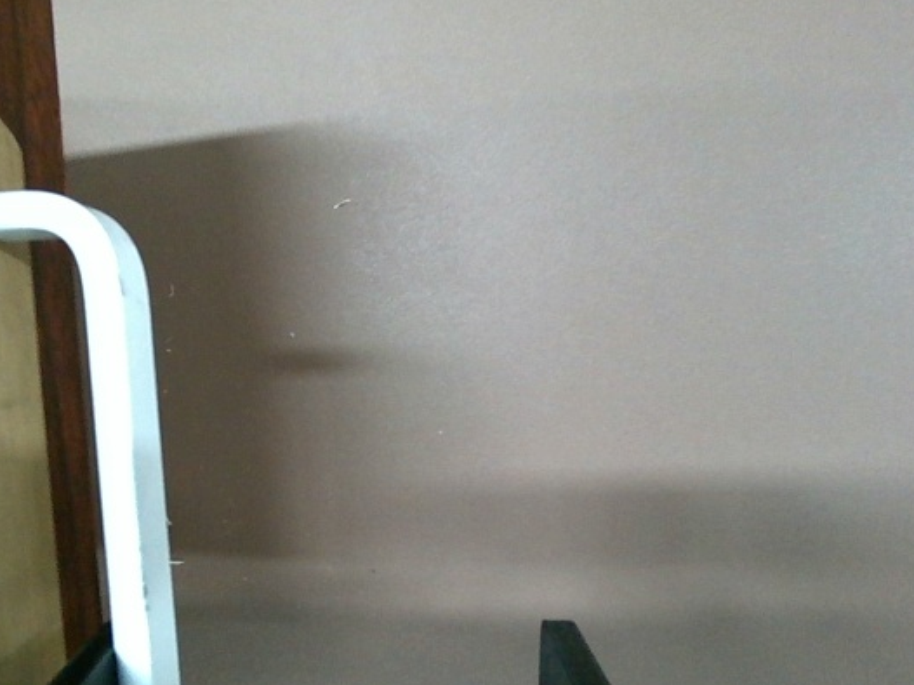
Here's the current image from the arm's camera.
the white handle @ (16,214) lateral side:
left
